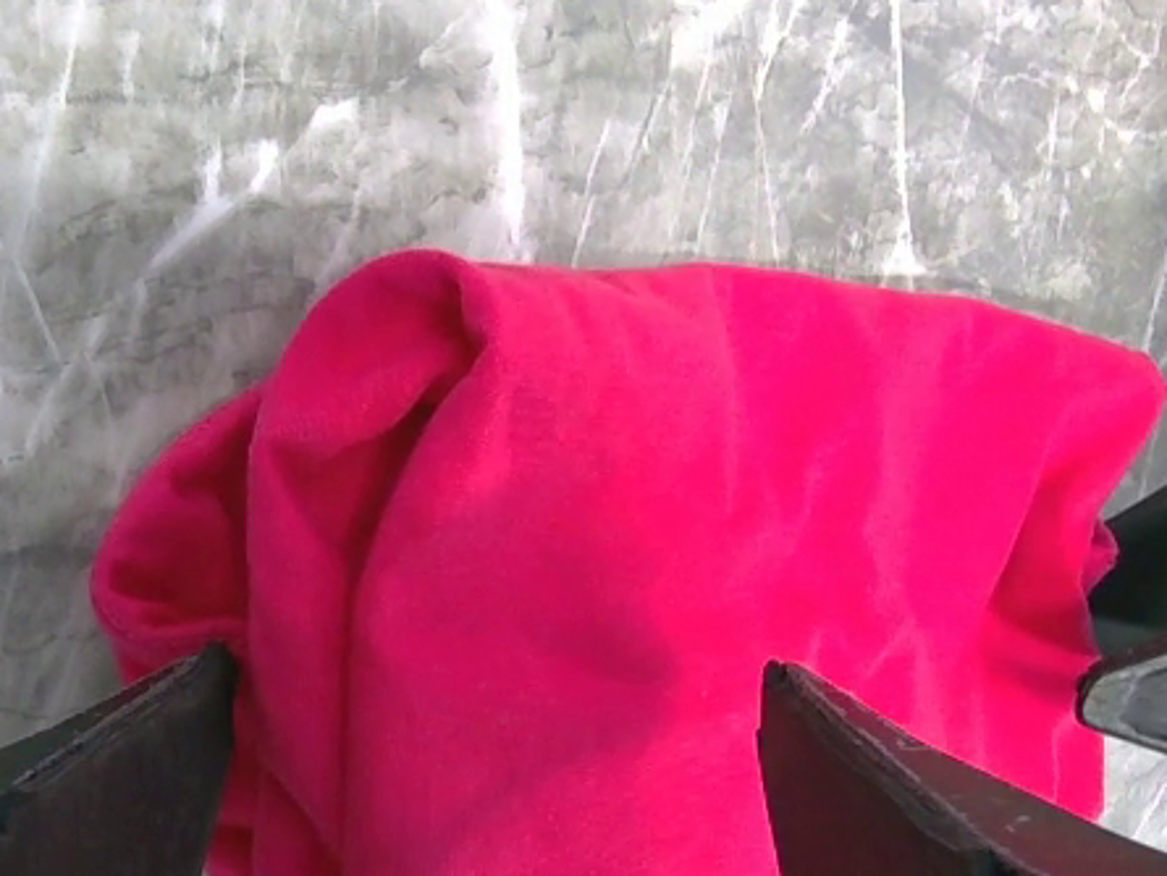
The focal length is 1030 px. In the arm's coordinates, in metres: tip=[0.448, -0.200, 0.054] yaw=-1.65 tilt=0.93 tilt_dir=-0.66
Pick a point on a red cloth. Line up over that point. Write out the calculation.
Red cloth: at (504, 544)
Spot straight below the gripper: (472, 671)
Offset right in the image ≈ 0.003 m
Offset up in the image ≈ 0.019 m
Image right, in the arm's axes = (cos(yaw), sin(yaw)) = (cos(-1.65), sin(-1.65)) = (-0.079, -0.997)
Image up, in the arm's axes = (-sin(yaw), cos(yaw)) = (0.997, -0.079)
Move = offset right × image right + offset up × image up = 0.003 × (-0.079, -0.997) + 0.019 × (0.997, -0.079) = (0.019, -0.004) m
Target = tip + move = (0.448, -0.200) + (0.019, -0.004) = (0.467, -0.204) m
Length of the move = √(0.019² + (-0.004)²) = 0.019 m
Lined up before moving (within 0.02 m)? 0.019 < 0.02, so yes
